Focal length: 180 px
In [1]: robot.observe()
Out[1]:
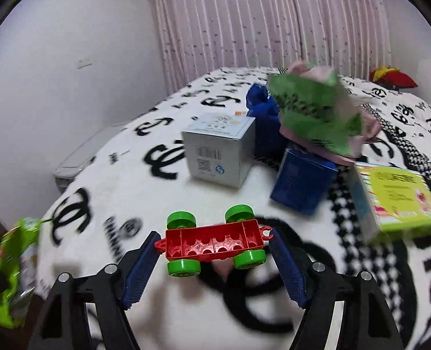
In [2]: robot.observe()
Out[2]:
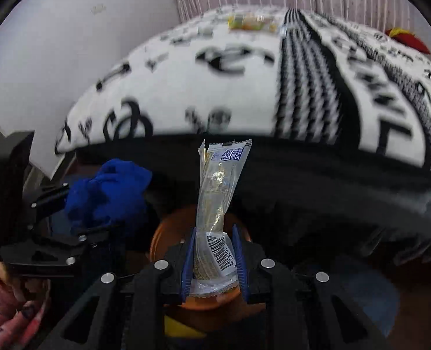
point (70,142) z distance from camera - 31.5 centimetres
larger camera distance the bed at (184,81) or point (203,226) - the bed at (184,81)
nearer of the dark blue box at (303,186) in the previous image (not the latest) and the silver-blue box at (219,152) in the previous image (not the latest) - the dark blue box
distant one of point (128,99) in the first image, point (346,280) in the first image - point (128,99) in the first image
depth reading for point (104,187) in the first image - 23.7 centimetres
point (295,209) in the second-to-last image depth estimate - 15.6 centimetres
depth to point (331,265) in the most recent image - 30.8 centimetres
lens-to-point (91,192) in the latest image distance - 13.9 centimetres
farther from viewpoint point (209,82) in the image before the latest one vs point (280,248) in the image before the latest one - point (209,82) in the image before the latest one
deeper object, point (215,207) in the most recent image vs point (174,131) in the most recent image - point (174,131) in the most recent image
